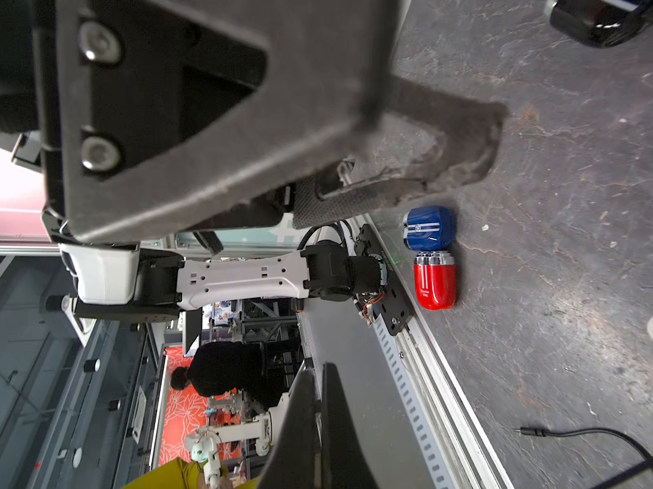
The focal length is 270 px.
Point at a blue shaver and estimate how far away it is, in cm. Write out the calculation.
Location: (429, 227)
Edge pixels: (403, 229), (456, 227)
Apparent span = √((456 - 403)² + (229 - 227)²) = 53 px
Actual span ≈ 6.7 cm
Depth = focal length · actual span / apparent span = 270 · 6.7 / 53 = 34.1 cm
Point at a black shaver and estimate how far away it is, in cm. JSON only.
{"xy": [597, 19], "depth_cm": 19.8}
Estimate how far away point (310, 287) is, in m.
0.415
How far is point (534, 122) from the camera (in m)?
0.264
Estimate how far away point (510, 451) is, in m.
0.276
